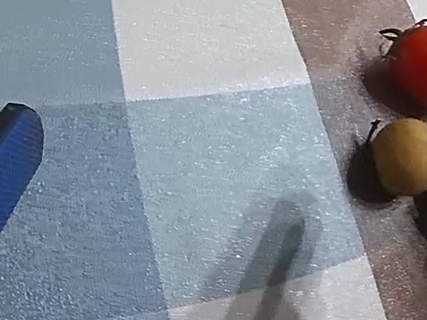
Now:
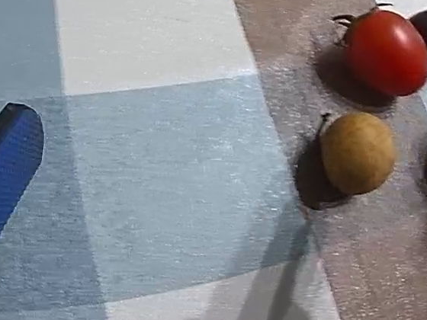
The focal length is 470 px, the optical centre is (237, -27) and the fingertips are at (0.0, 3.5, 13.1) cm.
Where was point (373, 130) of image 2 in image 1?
[423, 137]
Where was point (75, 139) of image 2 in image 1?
[135, 145]
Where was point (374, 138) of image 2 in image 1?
[424, 144]
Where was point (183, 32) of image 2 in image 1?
[237, 40]
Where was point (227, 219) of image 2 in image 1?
[284, 224]
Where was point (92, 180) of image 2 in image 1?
[154, 186]
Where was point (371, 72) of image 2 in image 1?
[416, 84]
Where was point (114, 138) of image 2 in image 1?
[175, 144]
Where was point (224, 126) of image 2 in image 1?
[280, 133]
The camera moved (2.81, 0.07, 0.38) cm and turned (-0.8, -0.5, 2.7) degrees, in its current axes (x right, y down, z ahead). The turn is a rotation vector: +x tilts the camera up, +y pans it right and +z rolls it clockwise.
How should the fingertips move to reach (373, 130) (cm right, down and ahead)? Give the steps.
In image 1: (423, 137)
Lens distortion: too large to triangulate
Depth ≈ 17.1 cm
Right of the camera ≈ 5.3 cm
Down from the camera ≈ 6.1 cm
From the fingertips = (right, down, depth) − fingertips = (5.3, 6.1, 17.1) − (0.0, 3.5, 13.1) = (5.3, 2.6, 4.0) cm
Would the fingertips close on that exact spot? no
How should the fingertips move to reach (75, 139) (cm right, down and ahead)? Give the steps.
In image 1: (135, 145)
Lens distortion: too large to triangulate
Depth ≈ 16.4 cm
Right of the camera ≈ -6.2 cm
Down from the camera ≈ 6.3 cm
From the fingertips = (right, down, depth) − fingertips = (-6.2, 6.3, 16.4) − (0.0, 3.5, 13.1) = (-6.2, 2.8, 3.3) cm
Would the fingertips close on that exact spot? no
